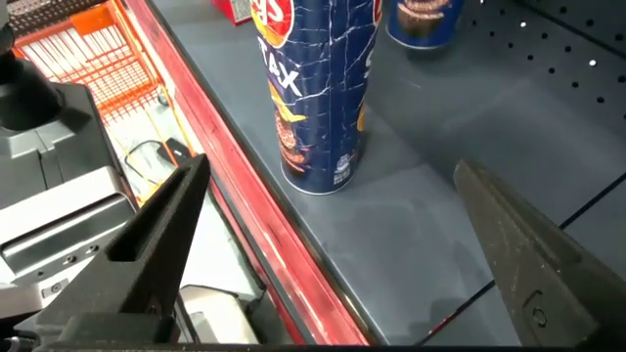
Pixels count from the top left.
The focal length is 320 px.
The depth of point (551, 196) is 0.268 meters.
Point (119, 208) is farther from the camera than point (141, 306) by 0.339 meters.
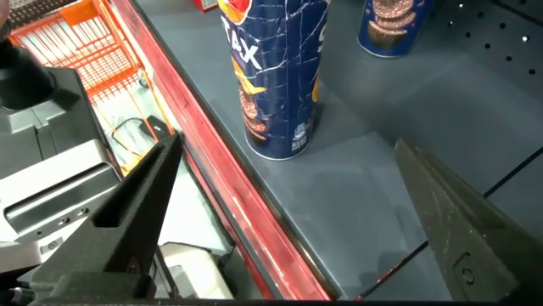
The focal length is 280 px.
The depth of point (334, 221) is 0.238 meters.
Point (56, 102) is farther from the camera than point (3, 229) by 0.090 meters.
